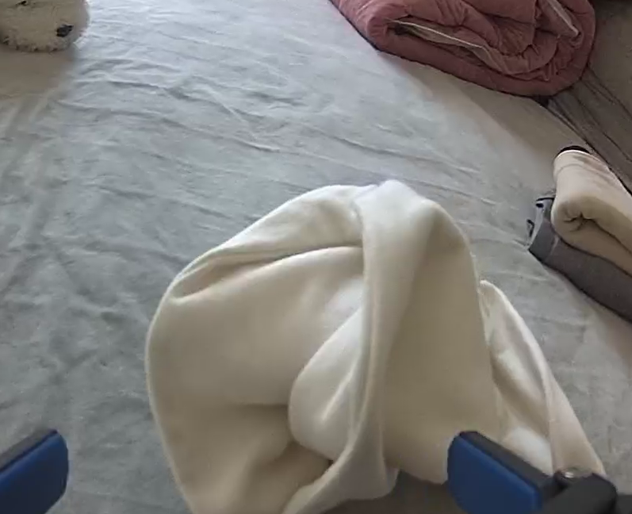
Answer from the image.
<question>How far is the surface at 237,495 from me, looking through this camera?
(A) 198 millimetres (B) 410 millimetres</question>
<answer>A</answer>
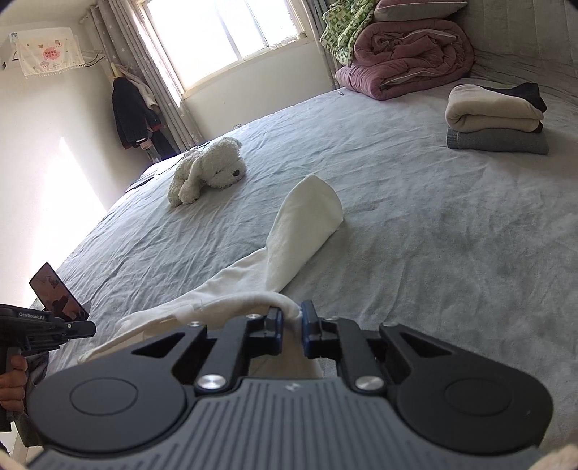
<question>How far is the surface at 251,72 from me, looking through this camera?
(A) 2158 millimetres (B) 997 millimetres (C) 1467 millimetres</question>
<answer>A</answer>
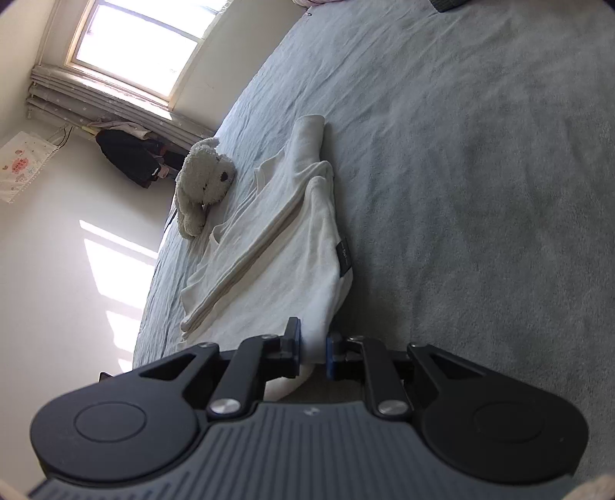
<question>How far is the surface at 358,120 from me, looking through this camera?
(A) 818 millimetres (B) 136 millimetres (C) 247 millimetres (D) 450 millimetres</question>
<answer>C</answer>
